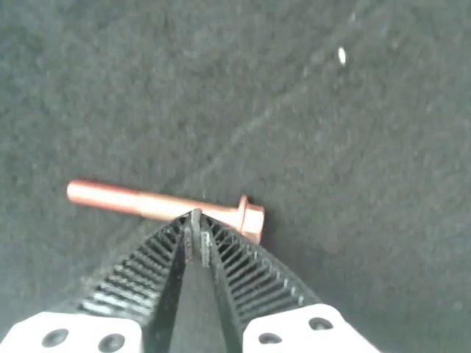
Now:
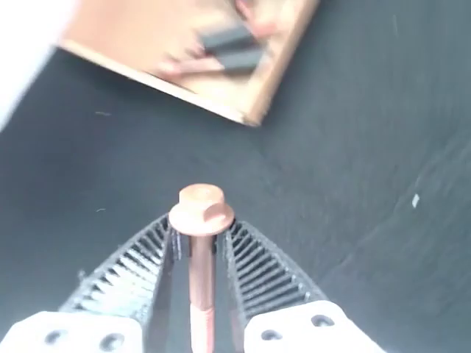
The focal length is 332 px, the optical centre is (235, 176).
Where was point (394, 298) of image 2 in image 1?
[294, 186]
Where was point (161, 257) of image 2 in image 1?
on the gripper
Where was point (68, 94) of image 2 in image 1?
out of view
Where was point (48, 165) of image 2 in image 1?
out of view
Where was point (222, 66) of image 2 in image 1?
out of view
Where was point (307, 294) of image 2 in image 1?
on the gripper
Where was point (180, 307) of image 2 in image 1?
out of view
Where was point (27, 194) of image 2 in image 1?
out of view
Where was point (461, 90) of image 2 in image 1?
out of view
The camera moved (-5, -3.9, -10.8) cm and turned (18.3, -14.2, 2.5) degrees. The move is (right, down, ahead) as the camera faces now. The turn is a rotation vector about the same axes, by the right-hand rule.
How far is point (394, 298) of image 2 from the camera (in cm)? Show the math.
Match in image 1: (294, 186)
Lens distortion: small
Corrected for the turn = (294, 186) rotated by (-18.3, 14.2, -2.5) degrees = (396, 298)
Shift in x = 396 - 394 = 2 px, too small to triangulate
Depth ≈ 21.5 cm
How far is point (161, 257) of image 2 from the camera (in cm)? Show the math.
Match in image 1: it moves with the camera, so can't triangulate
Depth ≈ 9.8 cm
